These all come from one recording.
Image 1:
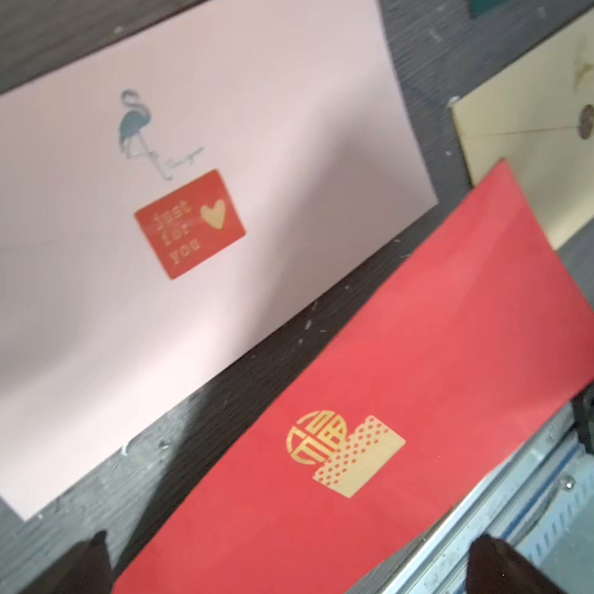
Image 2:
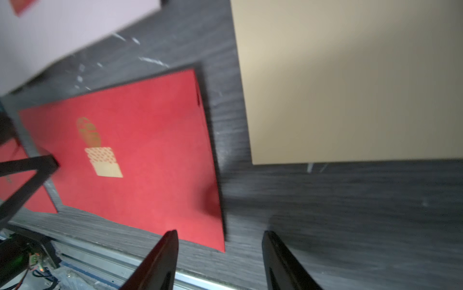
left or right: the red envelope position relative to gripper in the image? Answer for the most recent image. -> left
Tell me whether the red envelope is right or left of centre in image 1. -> right
